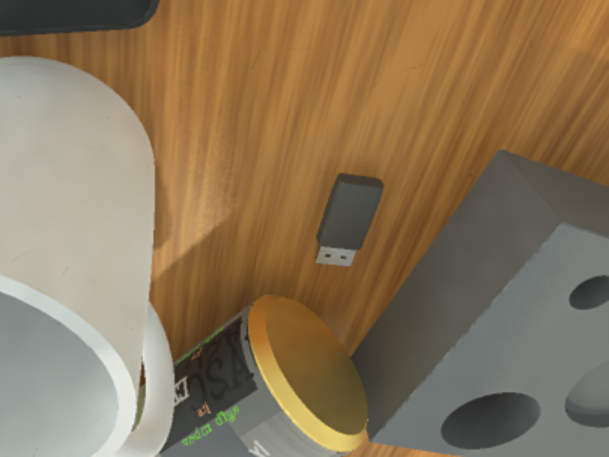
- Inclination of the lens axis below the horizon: 53 degrees
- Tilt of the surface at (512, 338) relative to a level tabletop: 0 degrees
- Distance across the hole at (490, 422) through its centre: 40 millimetres
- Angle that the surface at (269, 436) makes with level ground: 25 degrees
